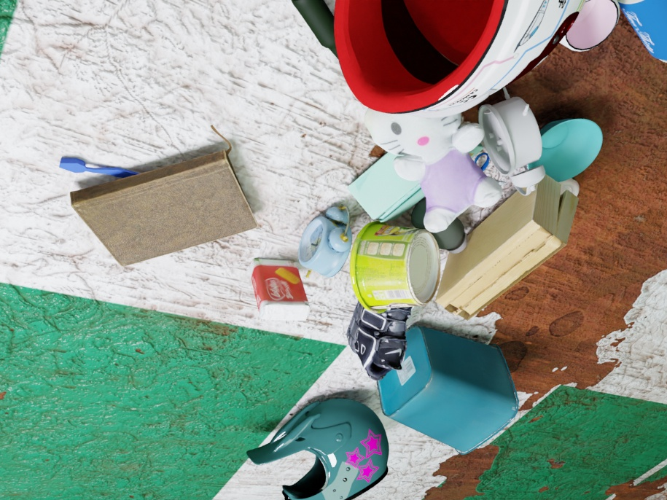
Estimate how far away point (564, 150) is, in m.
1.009
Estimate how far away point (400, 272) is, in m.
0.994
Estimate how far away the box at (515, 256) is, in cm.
107.4
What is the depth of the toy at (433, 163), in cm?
90.5
